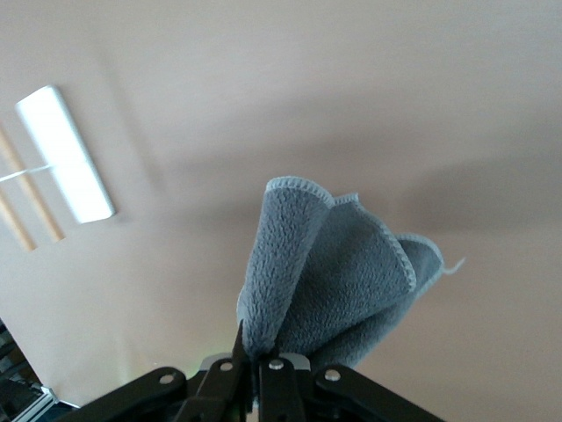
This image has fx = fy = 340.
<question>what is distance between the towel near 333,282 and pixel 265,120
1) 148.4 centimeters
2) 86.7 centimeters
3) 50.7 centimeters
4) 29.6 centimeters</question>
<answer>4</answer>
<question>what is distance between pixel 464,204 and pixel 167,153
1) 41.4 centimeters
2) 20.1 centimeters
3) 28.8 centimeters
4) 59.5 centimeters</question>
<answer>1</answer>
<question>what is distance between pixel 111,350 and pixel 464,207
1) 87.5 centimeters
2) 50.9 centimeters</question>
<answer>1</answer>
